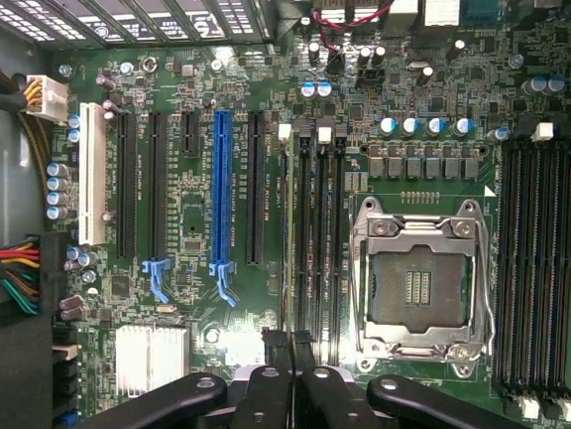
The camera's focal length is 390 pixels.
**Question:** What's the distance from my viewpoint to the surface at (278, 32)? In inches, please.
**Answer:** 9.2 inches

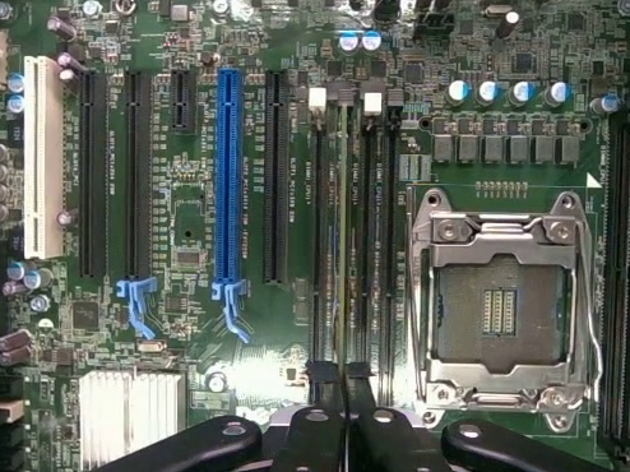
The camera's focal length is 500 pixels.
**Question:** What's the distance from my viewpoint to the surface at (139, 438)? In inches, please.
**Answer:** 8.6 inches

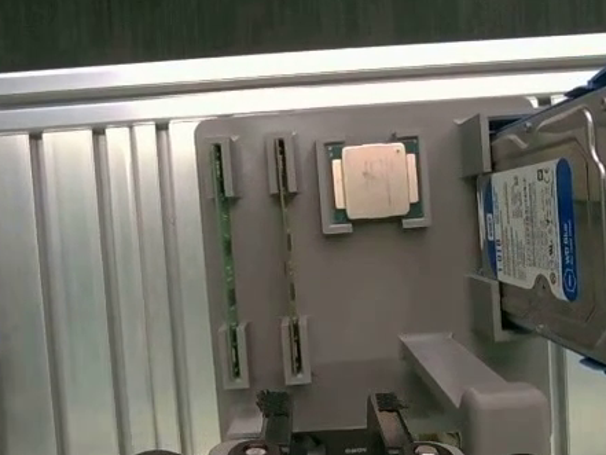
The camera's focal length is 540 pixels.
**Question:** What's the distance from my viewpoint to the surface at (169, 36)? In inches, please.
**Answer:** 46.3 inches

